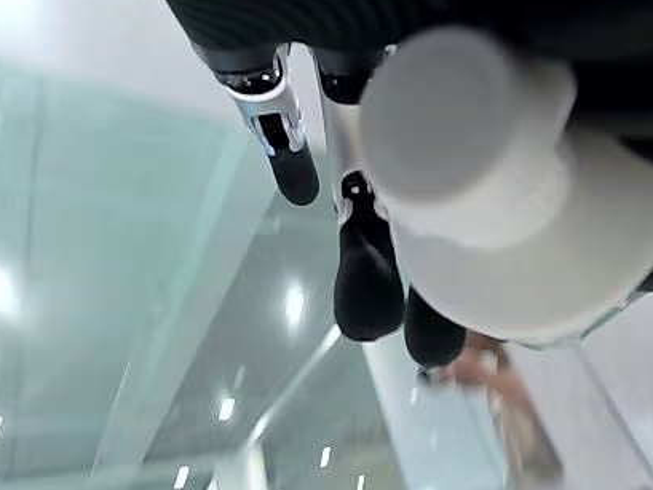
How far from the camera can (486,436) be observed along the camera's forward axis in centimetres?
65.2

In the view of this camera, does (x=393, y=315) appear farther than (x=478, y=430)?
No

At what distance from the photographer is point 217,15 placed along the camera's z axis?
0.253 feet

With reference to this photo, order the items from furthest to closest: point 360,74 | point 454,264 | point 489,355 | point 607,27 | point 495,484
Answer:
point 489,355, point 495,484, point 360,74, point 454,264, point 607,27

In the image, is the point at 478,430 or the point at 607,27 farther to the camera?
the point at 478,430

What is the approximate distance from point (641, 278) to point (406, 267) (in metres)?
0.037

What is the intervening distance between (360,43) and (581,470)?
2.590ft

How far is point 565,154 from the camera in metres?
0.058

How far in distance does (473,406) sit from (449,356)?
0.614 meters

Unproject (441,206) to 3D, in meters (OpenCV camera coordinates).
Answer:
(0.013, -0.004, 0.057)

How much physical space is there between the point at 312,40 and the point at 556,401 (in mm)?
818

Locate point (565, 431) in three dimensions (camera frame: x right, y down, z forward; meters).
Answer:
(0.369, 0.291, 0.711)

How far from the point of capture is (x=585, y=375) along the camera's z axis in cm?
81.5

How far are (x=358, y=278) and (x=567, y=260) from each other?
0.067m

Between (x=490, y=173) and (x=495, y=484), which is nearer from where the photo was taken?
(x=490, y=173)

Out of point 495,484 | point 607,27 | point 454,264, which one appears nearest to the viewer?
point 607,27

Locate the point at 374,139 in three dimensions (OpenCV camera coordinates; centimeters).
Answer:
(0.6, -1.3, 6.2)

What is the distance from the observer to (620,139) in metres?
0.057

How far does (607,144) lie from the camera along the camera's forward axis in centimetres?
5.8

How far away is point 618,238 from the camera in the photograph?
6.2 centimetres

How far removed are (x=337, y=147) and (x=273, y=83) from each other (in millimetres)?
22

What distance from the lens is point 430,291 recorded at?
3.27 inches

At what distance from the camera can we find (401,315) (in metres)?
0.130
